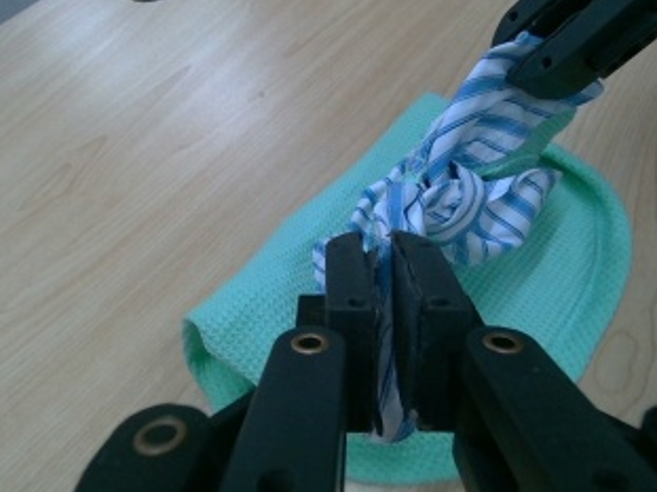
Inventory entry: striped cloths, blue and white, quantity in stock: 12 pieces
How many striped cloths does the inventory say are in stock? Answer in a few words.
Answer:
12 pieces
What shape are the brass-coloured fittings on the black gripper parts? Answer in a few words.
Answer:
Round, like small rings
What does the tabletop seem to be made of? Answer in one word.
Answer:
Wood
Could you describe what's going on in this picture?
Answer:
Black robotic grippers are holding a twisted blue-and-white striped cloth, which looks knotted or bunched in the middle. Beneath it, a textured mint-green cloth with rounded corners lies on a light wood-grain surface.
Which is nearer in depth, point (51, 467) or point (425, 315)?
Answer:
Point (425, 315).
Quick sanity check: the blue-and-white striped cloth at pixel (453, 191) more than 190 millimeters out from the camera? Answer yes or no.
Answer:
No.
